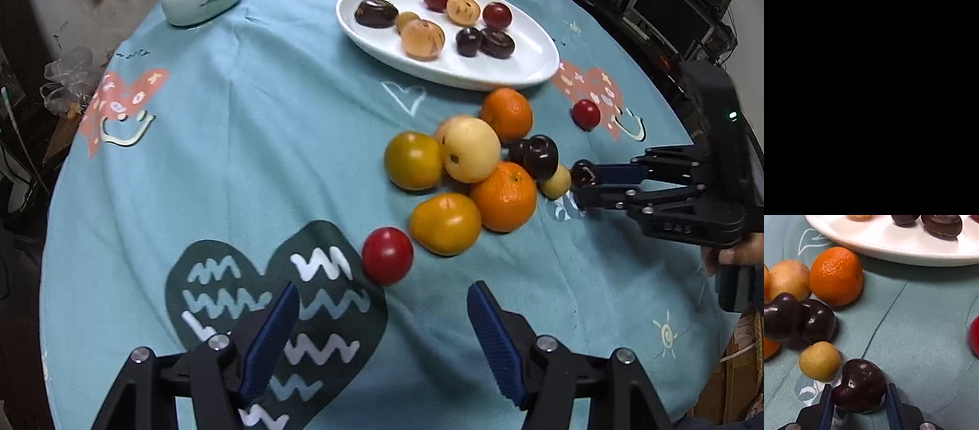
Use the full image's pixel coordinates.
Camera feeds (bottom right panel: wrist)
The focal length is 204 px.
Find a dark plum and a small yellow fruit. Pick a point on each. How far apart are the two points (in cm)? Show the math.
Dark plum: pixel (860, 385), depth ≈ 11.3 cm
Small yellow fruit: pixel (819, 361), depth ≈ 12.3 cm
Gap across the image ≈ 2.8 cm
Depth gap = 12.3 - 11.3 = 1.0 cm
Total distance = sqrt(gap across the image^2 + depth gap^2) = sqrt(2.8^2 + 1.0^2) = 3.0 cm
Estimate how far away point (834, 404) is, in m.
0.12
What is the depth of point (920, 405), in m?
0.12
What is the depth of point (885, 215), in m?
0.20
